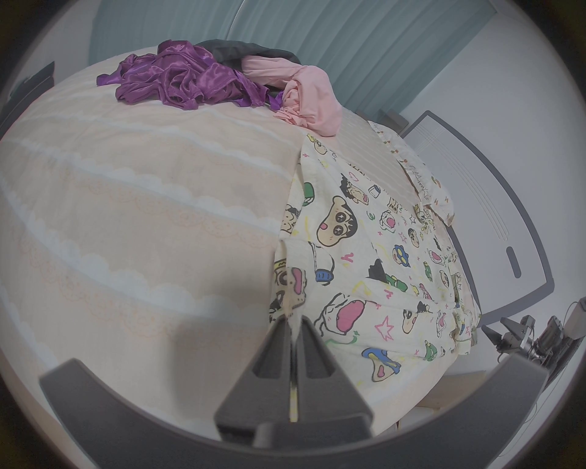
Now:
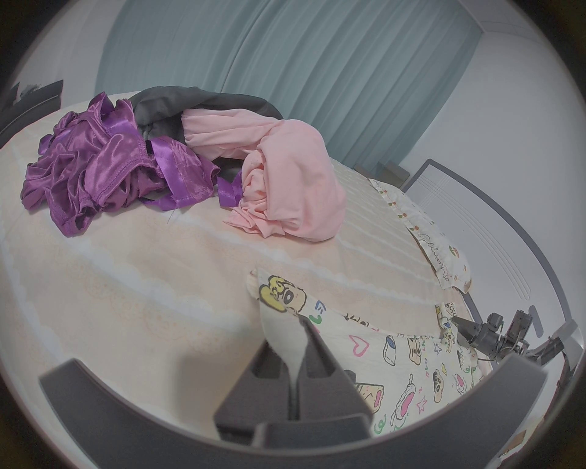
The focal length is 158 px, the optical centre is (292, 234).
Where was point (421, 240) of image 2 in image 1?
[408, 169]
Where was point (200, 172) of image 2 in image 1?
[257, 91]
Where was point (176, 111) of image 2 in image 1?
[241, 56]
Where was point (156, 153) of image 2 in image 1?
[238, 76]
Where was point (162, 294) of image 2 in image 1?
[258, 129]
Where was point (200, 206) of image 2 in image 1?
[260, 108]
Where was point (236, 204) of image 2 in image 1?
[279, 108]
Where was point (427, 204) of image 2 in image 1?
[422, 150]
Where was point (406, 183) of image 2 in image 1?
[405, 130]
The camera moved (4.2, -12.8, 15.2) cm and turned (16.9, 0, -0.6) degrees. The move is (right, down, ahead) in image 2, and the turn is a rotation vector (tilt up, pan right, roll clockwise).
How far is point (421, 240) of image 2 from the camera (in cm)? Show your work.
Match in image 1: (408, 169)
Lens distortion: too large to triangulate
Estimated depth ≈ 50.6 cm
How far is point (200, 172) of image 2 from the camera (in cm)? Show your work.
Match in image 1: (257, 91)
Lens distortion: too large to triangulate
Estimated depth ≈ 15.8 cm
